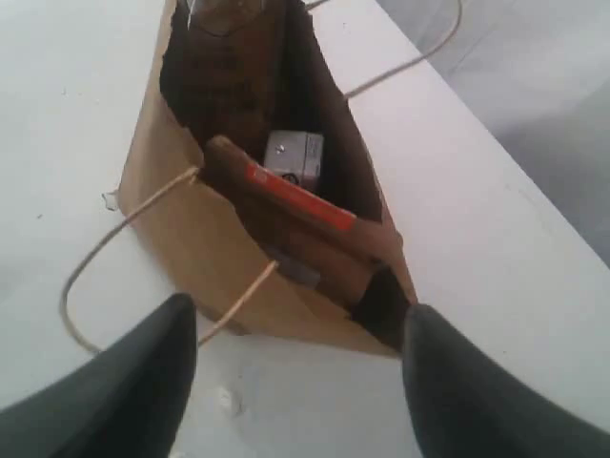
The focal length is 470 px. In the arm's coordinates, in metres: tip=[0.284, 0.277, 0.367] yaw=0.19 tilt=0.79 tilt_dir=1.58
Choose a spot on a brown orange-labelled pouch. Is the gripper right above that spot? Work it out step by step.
Brown orange-labelled pouch: pixel (300, 199)
Going straight down, the gripper lands at: (221, 394)
Offset right in the image ≈ 0.021 m
Offset up in the image ≈ 0.090 m
Image right, in the arm's axes = (cos(yaw), sin(yaw)) = (cos(0.19), sin(0.19)) = (0.982, 0.189)
Image up, in the arm's axes = (-sin(yaw), cos(yaw)) = (-0.189, 0.982)
Move = offset right · image right + offset up · image up = 0.021 · (0.982, 0.189) + 0.090 · (-0.189, 0.982) = (0.004, 0.092) m
New position = tip + move = (0.284, 0.277) + (0.004, 0.092) = (0.288, 0.369) m
Distance to move = √(0.004² + 0.092²) = 0.092 m
Lined up (within 0.02 m)? 0.092 ≥ 0.02, so no
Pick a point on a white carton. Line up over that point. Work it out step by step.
White carton: pixel (294, 157)
Going straight down, the gripper lands at: (221, 394)
Offset right in the image ≈ 0.030 m
Offset up in the image ≈ 0.156 m
Image right, in the arm's axes = (cos(yaw), sin(yaw)) = (cos(0.19), sin(0.19)) = (0.982, 0.189)
Image up, in the arm's axes = (-sin(yaw), cos(yaw)) = (-0.189, 0.982)
Move = offset right · image right + offset up · image up = 0.030 · (0.982, 0.189) + 0.156 · (-0.189, 0.982) = (0.000, 0.159) m
New position = tip + move = (0.284, 0.277) + (0.000, 0.159) = (0.284, 0.436) m
Distance to move = √(0.000² + 0.159²) = 0.159 m
Lined up to begin with (within 0.02 m)? 0.159 ≥ 0.02, so no
